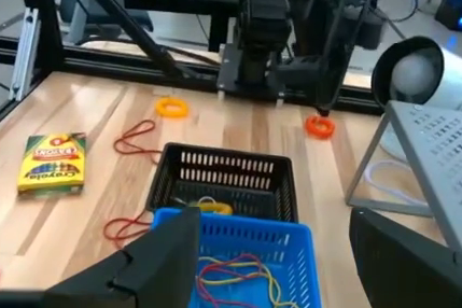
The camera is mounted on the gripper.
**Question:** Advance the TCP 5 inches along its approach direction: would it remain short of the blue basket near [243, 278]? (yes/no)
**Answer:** yes

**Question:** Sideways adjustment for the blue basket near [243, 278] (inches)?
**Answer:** 0.4 inches to the left

